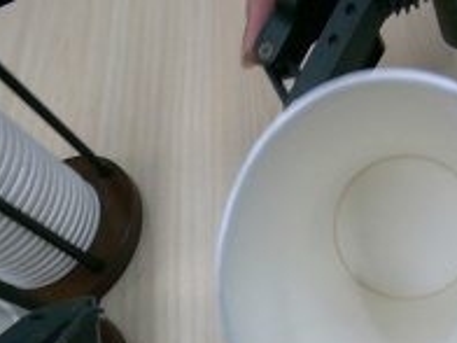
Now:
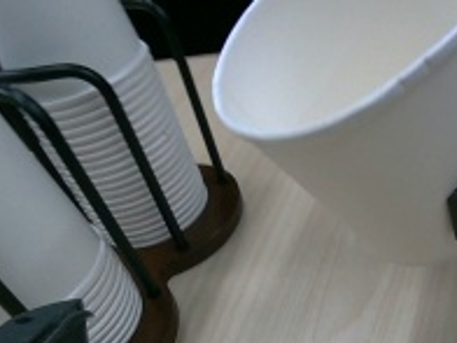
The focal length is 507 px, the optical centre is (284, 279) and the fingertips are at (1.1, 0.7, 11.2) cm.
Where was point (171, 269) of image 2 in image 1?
[97, 294]
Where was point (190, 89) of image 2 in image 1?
[9, 82]
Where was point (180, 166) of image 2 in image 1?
[56, 188]
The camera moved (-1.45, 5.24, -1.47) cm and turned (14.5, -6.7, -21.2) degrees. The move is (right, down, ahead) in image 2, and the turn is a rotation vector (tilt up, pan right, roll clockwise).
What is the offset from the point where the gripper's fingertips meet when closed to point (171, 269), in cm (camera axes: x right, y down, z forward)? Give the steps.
In image 1: (97, 294)
Lens distortion: small
Without the rotation = (97, 294) rotated by (-14.5, 6.7, 21.2) degrees = (141, 362)
Parallax in y = 362 - 269 = 93 px
Pixels from centre = 362 - 279 = 83 px
Depth = (focal length * move down - pixels from centre * move ahead) / parallax = (507 * 5.24 - 83 * (-1.47)) / 93 = (2656.68 - (-122.01)) / 93 = 2778.69 / 93 = 29.9 cm
Right of the camera = (x - centre x) * depth / focal length = (171 - 284) * 29.9 / 507 = -6.7 cm
Down from the camera = (y - centre y) * depth / focal length = (269 - 279) * 29.9 / 507 = -0.6 cm
From the fingertips = (right, down, depth) - fingertips = (-6.7, -0.6, 29.9) - (1.1, 0.7, 11.2) = (-7.8, -1.3, 18.7) cm
Would closing now pinch that exact spot? no
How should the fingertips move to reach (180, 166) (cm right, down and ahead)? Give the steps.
In image 1: (56, 188)
Lens distortion: small
Without the rotation = (56, 188) rotated by (-14.5, 6.7, 21.2) degrees = (150, 255)
Parallax in y = 255 - 166 = 89 px
Pixels from centre = 255 - 279 = -24 px
Depth = (focal length * move down - pixels from centre * move ahead) / parallax = (507 * 5.24 - (-24) * (-1.47)) / 89 = (2656.68 - 35.28) / 89 = 2621.4 / 89 = 29.5 cm
Right of the camera = (x - centre x) * depth / focal length = (180 - 284) * 29.5 / 507 = -6.1 cm
Down from the camera = (y - centre y) * depth / focal length = (166 - 279) * 29.5 / 507 = -6.6 cm
From the fingertips = (right, down, depth) - fingertips = (-6.1, -6.6, 29.5) - (1.1, 0.7, 11.2) = (-7.2, -7.3, 18.3) cm
Would closing now pinch that exact spot? no
